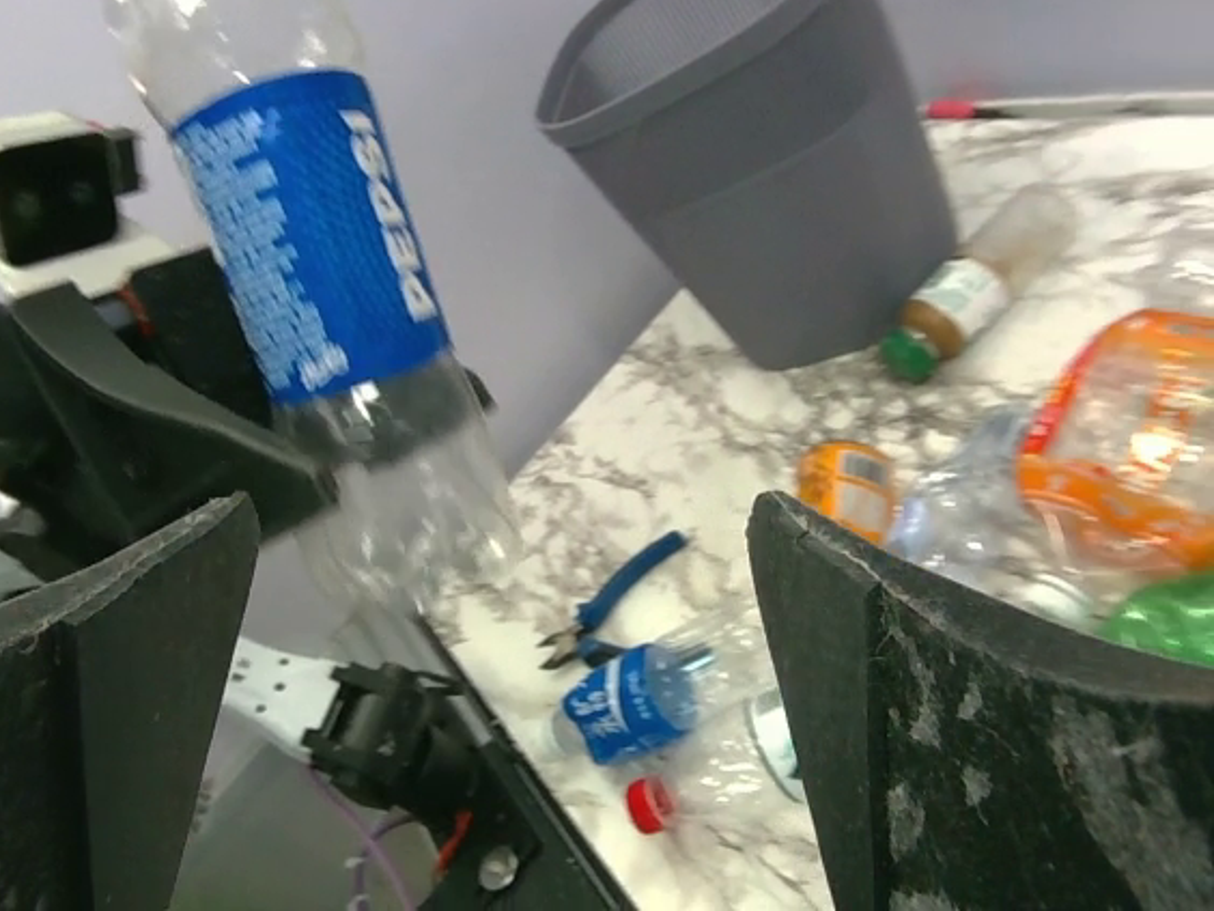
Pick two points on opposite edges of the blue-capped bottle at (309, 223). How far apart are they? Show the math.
Physical size ≈ 4.9 cm
Opposite edges: (221, 260), (400, 186)
Apparent size = √((400 - 221)² + (260 - 186)²) = 194 px
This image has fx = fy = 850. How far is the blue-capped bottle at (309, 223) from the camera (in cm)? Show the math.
Depth = focal length · physical size / apparent size = 850 · 4.9 / 194 = 21.5 cm
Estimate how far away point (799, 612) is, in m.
0.120
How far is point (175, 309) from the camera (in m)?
0.282
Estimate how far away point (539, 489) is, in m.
0.856
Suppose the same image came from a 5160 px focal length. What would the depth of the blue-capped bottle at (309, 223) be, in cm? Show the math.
Depth = focal length · physical size / apparent size = 5160 · 4.9 / 194 = 130.3 cm
